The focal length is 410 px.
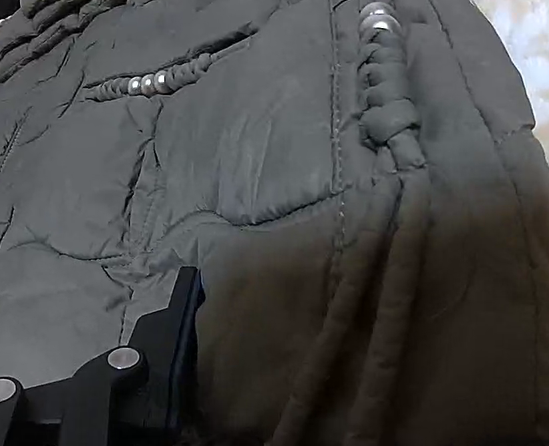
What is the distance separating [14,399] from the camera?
0.062 m

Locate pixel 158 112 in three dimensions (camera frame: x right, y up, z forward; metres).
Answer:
(-0.050, 0.047, 0.168)

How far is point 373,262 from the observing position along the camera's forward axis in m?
0.070

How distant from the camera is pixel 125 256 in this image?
0.129 metres

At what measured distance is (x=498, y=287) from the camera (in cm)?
6.2

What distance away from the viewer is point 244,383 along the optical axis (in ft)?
0.259

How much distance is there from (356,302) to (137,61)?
0.191 metres

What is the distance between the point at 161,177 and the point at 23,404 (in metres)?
0.095

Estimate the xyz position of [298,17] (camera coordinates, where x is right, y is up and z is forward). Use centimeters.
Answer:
(1.0, 7.4, 13.5)

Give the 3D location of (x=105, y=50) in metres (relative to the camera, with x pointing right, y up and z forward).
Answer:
(-0.115, 0.116, 0.245)

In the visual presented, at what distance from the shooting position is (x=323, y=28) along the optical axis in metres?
0.123

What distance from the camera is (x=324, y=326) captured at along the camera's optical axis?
70 mm

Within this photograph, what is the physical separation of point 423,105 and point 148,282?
0.298ft

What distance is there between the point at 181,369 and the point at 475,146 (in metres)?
0.072

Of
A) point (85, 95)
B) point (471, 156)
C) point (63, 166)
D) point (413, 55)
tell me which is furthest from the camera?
point (85, 95)

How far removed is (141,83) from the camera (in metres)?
0.184

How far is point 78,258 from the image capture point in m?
0.139

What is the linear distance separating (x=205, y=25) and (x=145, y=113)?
55mm

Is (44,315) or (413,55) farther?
(44,315)

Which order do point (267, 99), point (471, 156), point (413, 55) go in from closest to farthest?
1. point (471, 156)
2. point (413, 55)
3. point (267, 99)

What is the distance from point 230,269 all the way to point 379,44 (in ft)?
0.226

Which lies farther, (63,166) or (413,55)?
(63,166)

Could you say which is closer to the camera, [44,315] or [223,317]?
[223,317]
